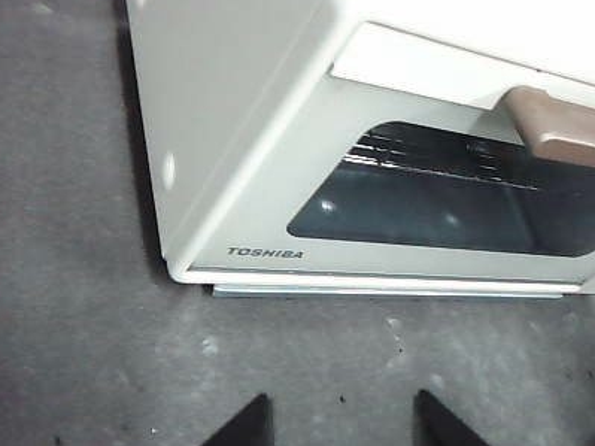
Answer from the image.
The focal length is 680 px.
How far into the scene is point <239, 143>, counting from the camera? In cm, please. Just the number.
26.5
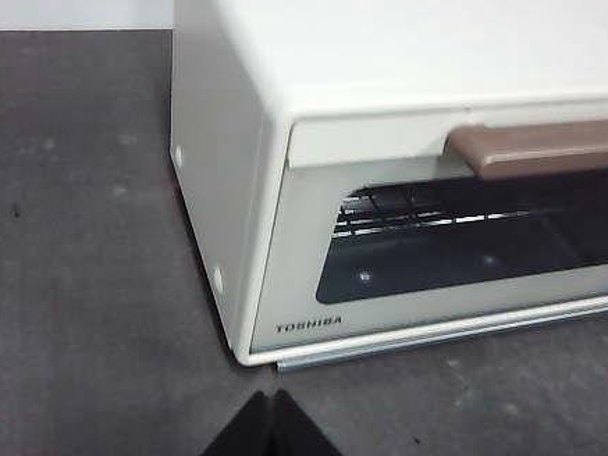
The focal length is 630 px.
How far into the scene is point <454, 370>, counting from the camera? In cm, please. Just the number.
42.8
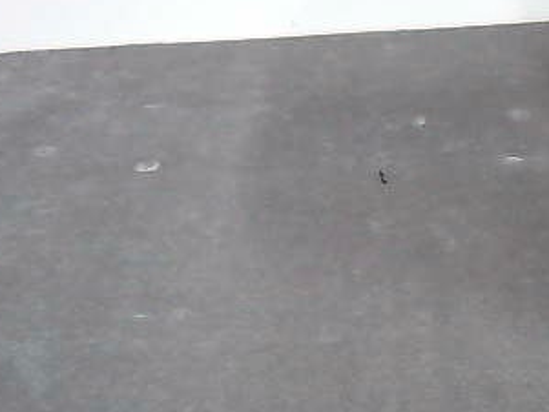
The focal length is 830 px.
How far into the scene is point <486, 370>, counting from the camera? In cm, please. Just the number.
31.8
